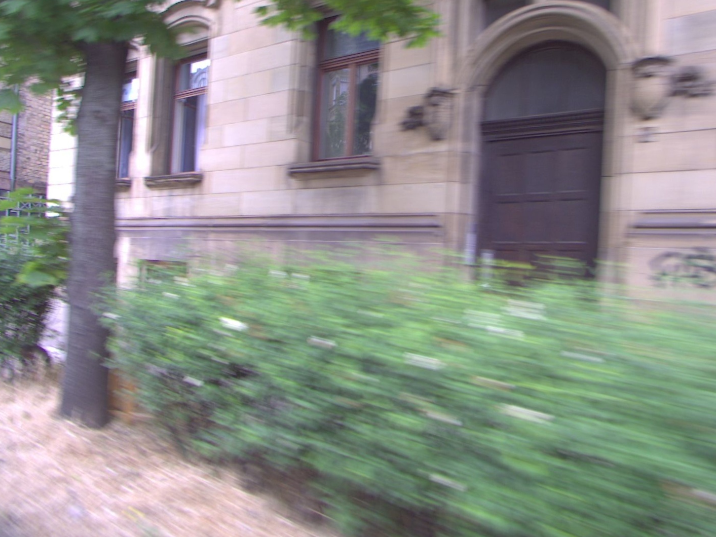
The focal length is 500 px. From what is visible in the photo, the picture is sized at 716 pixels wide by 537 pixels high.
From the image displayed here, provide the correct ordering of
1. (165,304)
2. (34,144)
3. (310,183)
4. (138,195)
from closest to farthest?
(165,304) < (310,183) < (138,195) < (34,144)

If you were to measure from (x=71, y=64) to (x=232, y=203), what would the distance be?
3.38m

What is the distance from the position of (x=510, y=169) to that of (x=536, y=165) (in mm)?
261

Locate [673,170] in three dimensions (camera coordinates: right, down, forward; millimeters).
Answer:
(2569, -769, 3938)

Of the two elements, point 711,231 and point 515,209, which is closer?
point 711,231

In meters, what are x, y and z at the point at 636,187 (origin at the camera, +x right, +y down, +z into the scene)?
(2.35, -0.66, 4.09)

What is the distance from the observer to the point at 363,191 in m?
5.66

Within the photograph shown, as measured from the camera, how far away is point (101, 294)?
2.86m

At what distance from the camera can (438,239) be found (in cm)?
501

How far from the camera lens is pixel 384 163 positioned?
18.0ft

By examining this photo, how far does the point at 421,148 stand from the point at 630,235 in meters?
2.23

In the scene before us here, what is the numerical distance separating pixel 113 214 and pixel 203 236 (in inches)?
152

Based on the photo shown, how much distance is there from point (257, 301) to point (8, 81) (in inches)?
79.1

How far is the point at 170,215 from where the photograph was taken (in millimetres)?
7560

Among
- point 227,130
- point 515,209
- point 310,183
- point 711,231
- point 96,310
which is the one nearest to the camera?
point 96,310

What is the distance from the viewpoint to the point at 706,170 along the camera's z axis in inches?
150

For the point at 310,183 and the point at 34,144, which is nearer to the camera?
the point at 310,183

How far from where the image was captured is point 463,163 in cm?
506

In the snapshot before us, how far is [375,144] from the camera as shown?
5.59 metres

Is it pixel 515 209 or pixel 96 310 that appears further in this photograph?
pixel 515 209

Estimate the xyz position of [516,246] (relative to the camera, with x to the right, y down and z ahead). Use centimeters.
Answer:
(162, -21, 501)

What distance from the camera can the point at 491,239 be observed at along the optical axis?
5172 millimetres

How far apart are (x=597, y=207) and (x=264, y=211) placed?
394 centimetres
